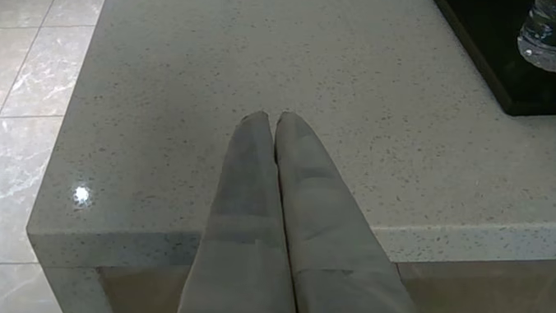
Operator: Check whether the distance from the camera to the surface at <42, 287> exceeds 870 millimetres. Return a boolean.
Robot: True
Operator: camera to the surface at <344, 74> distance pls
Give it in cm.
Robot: I'd estimate 50.9 centimetres.
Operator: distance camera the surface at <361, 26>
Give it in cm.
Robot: Roughly 57.4 centimetres from the viewpoint.
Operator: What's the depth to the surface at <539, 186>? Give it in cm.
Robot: It's 41.4 centimetres away.
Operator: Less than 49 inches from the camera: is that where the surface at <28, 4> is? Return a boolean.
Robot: False
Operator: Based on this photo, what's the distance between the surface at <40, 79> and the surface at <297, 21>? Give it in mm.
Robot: Approximately 1682 millimetres.
